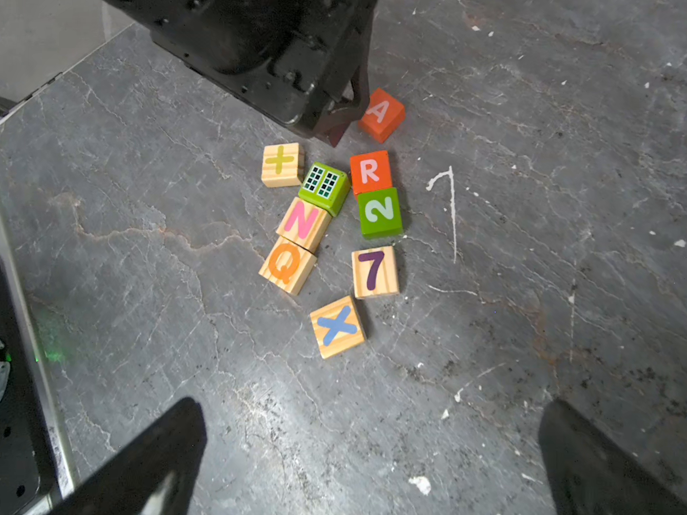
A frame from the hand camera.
teleop here, will the green grid block at pixel x=323, y=184 fit between the pads at 2 centimetres open? Return a boolean.
=> false
The green grid block at pixel x=323, y=184 — depth?
=> Depth: 26.2 centimetres.
